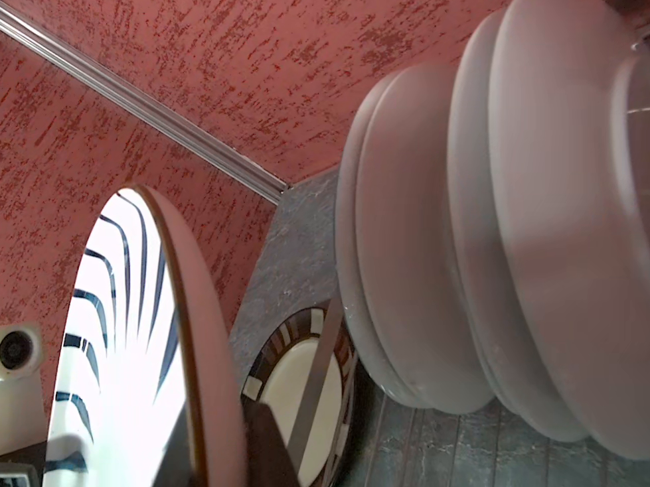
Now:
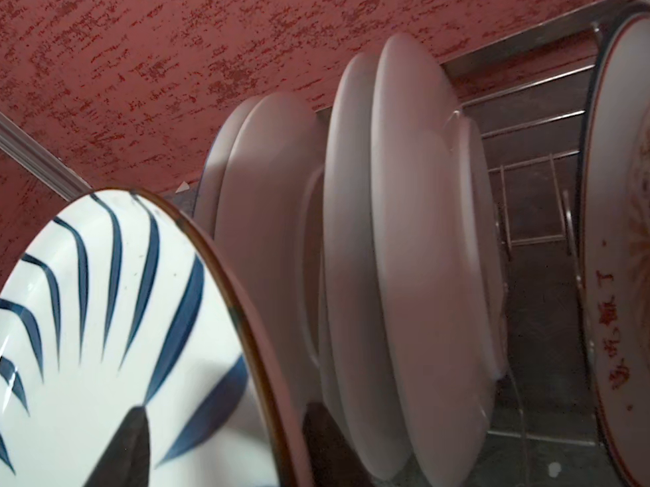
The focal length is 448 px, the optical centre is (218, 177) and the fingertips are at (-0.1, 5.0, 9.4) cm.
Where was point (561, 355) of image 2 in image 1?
out of view
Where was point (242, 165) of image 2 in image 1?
[376, 146]
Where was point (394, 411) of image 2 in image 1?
[545, 370]
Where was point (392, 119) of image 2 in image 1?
[517, 85]
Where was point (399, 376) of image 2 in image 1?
[535, 335]
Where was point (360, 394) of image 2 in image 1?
[512, 356]
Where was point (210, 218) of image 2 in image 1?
[350, 198]
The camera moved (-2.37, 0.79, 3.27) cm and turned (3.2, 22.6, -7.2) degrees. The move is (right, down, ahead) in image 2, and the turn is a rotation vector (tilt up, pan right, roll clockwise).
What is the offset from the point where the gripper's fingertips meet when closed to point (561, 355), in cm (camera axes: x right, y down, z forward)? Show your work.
Same point in image 1: out of view, so can't triangulate
Depth ≈ 26.0 cm
Right of the camera ≈ 20.0 cm
Down from the camera ≈ 9.8 cm
Offset = (right, down, depth) − fingertips = (20.0, 9.8, 26.0) − (-0.1, 5.0, 9.4) = (20.1, 4.8, 16.6) cm
If I closed now, would that point be between the fingertips? no
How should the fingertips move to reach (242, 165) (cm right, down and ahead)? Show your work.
Same point in image 1: (376, 146)
Lens distortion: small
With the camera's turn undone = (376, 146) rotated by (-3.2, -22.6, 7.2) degrees = (194, 180)
Disparity in x = 194 − 242 = -48 px
Pixels from centre = 194 − 218 = -24 px
Depth = (focal length × move right − pixels from centre × move ahead) / disparity = (448 × (-2.37) − (-24) × 3.27) / (-48) = (-1061.76 − (-78.48)) / (-48) = -983.28 / (-48) = 20.5 cm
Right of the camera = (x − centre x) × depth / focal length = (242 − 218) × 20.5 / 448 = 1.1 cm
Down from the camera = (y − centre y) × depth / focal length = (165 − 177) × 20.5 / 448 = -0.5 cm
Offset = (right, down, depth) − fingertips = (1.1, -0.5, 20.5) − (-0.1, 5.0, 9.4) = (1.2, -5.5, 11.1) cm
If I closed now, would that point be between the fingertips? no
